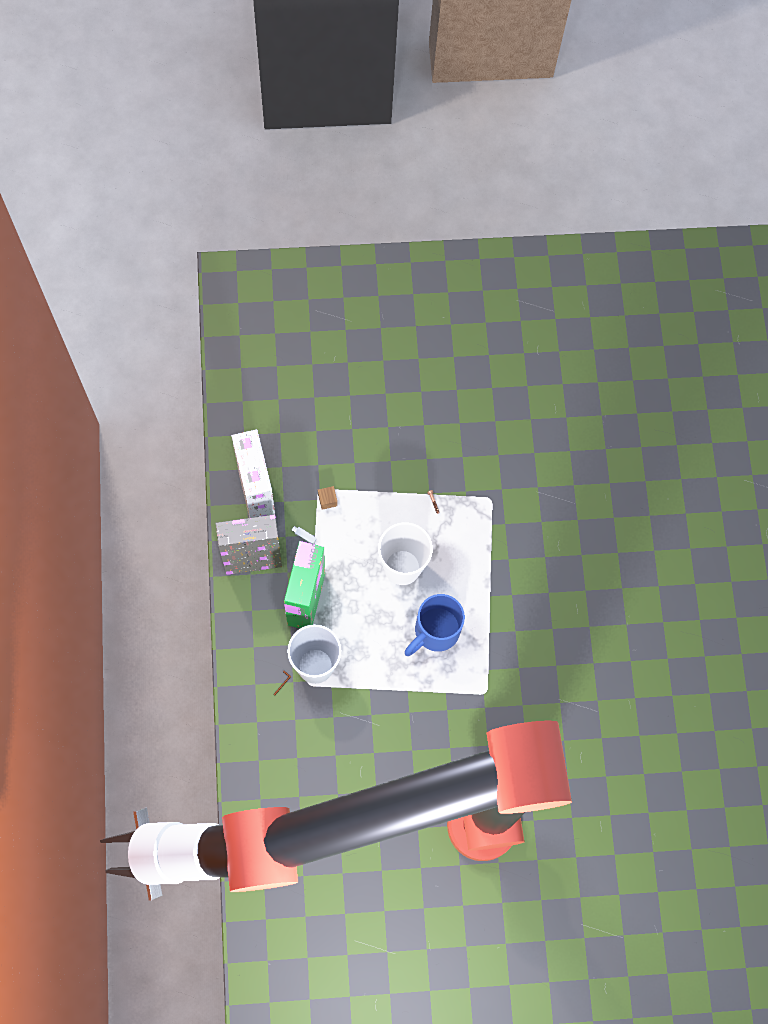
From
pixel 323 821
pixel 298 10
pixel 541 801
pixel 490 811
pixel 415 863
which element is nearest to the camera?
pixel 541 801

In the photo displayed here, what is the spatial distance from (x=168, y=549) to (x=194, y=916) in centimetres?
74.0

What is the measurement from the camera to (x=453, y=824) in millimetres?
2199

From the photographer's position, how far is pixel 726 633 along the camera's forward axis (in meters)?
2.330

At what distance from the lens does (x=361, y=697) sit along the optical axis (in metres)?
2.285

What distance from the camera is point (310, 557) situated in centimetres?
218.0

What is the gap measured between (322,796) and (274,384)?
0.654 m

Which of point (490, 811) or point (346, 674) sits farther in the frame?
point (346, 674)

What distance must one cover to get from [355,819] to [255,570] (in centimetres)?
73.1

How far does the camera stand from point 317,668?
2289mm

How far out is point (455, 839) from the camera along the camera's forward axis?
7.195 ft

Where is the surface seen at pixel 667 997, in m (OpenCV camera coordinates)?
(0.403, 0.691, 2.171)

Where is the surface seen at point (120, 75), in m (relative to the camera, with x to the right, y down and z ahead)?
(-0.602, -0.997, 3.487)

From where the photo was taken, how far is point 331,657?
89.72 inches

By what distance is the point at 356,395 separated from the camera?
7.960ft

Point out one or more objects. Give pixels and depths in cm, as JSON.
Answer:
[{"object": "cube", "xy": [327, 498], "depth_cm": 234.6}, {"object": "box", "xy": [305, 585], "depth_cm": 216.8}]

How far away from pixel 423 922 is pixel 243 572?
1.916ft

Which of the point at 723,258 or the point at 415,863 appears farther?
the point at 723,258
